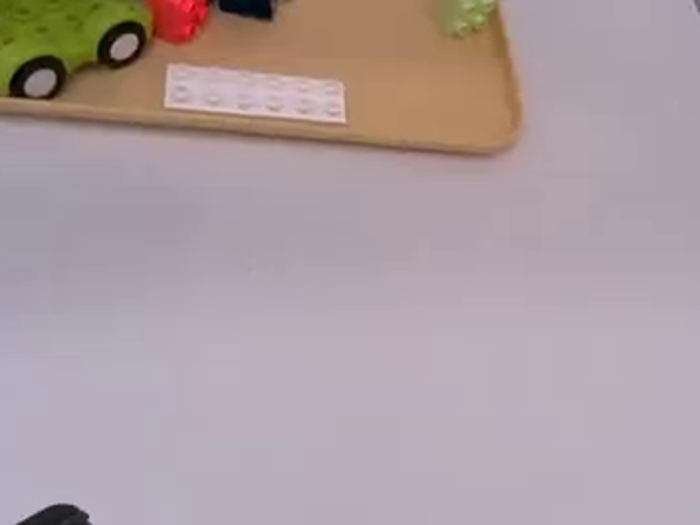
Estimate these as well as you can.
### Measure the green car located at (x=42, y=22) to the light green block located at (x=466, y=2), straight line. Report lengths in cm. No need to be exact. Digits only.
24

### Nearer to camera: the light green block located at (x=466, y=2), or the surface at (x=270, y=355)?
surface at (x=270, y=355)

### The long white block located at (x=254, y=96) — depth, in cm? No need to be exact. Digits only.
44

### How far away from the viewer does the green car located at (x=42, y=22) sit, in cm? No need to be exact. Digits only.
42

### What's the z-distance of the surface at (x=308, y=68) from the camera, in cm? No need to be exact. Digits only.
47

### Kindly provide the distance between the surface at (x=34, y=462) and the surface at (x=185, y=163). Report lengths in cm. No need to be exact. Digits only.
17

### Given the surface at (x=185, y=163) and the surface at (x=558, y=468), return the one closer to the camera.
surface at (x=558, y=468)

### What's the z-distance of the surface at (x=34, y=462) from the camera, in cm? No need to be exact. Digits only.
33

